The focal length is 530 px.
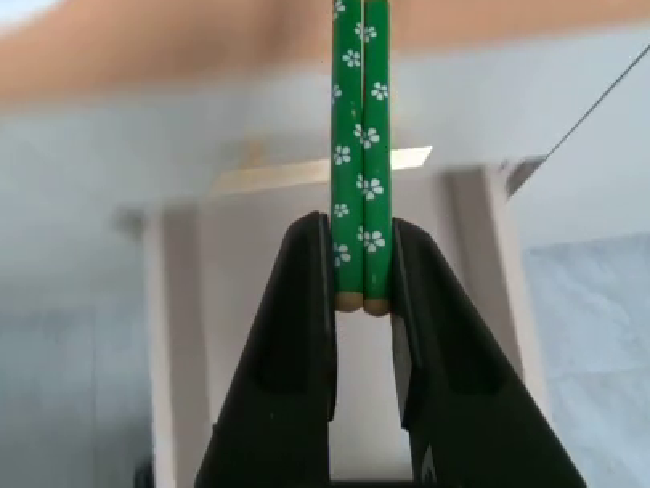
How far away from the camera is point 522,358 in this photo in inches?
18.62

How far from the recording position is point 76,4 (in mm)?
256

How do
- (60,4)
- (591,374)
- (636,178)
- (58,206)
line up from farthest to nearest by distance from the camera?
(591,374), (636,178), (58,206), (60,4)

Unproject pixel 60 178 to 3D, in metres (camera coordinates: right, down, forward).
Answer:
(-0.175, -0.043, 0.345)

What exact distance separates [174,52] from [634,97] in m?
0.281

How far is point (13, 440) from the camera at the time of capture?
0.975 metres

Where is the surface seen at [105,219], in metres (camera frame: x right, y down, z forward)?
(-0.180, -0.020, 0.428)

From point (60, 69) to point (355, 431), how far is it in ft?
1.575

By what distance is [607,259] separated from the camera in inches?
39.19

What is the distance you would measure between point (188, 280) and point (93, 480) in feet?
2.078

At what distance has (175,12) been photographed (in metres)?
0.267

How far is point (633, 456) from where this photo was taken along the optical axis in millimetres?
925

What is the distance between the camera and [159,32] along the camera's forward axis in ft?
0.864

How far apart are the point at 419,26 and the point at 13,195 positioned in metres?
0.285

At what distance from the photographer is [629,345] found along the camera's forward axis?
963 millimetres

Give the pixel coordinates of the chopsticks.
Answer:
(361, 119)

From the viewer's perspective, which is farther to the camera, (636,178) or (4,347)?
(4,347)

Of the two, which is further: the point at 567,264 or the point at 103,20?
the point at 567,264
